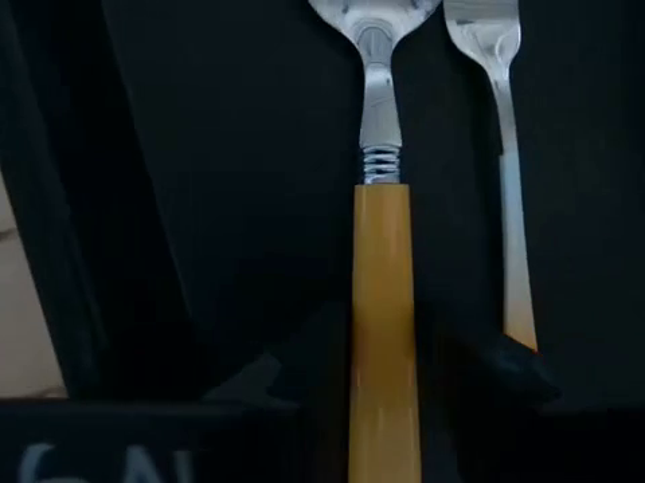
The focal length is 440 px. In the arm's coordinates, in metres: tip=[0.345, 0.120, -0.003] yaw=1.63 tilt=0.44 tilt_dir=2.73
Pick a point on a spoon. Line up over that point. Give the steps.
Spoon: pixel (382, 334)
Going straight down, the gripper lands at: (392, 321)
Error right in the image ≈ -0.005 m
Error up in the image ≈ -0.002 m
Image right, in the arm's axes = (cos(yaw), sin(yaw)) = (cos(1.63), sin(1.63)) = (-0.059, 0.998)
Image up, in the arm's axes = (-sin(yaw), cos(yaw)) = (-0.998, -0.059)
Move = error right × image right + error up × image up = -0.005 × (-0.059, 0.998) + (-0.002) × (-0.998, -0.059) = (0.002, -0.005) m
Goal = tip + move = (0.345, 0.120) + (0.002, -0.005) = (0.347, 0.115) m
Distance to move = √(0.002² + (-0.005)²) = 0.005 m
Lined up before moving (within 0.02 m)? 0.005 < 0.02, so yes
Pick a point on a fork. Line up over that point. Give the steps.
Fork: pixel (513, 188)
Going straight down, the gripper lands at: (392, 321)
Error right in the image ≈ 0.028 m
Error up in the image ≈ 0.032 m
Image right, in the arm's axes = (cos(yaw), sin(yaw)) = (cos(1.63), sin(1.63)) = (-0.059, 0.998)
Image up, in the arm's axes = (-sin(yaw), cos(yaw)) = (-0.998, -0.059)
Move = error right × image right + error up × image up = 0.028 × (-0.059, 0.998) + 0.032 × (-0.998, -0.059) = (-0.034, 0.026) m
Goal = tip + move = (0.345, 0.120) + (-0.034, 0.026) = (0.311, 0.146) m
Distance to move = √((-0.034)² + 0.026²) = 0.043 m
Lined up before moving (within 0.02 m)? 0.043 ≥ 0.02, so no
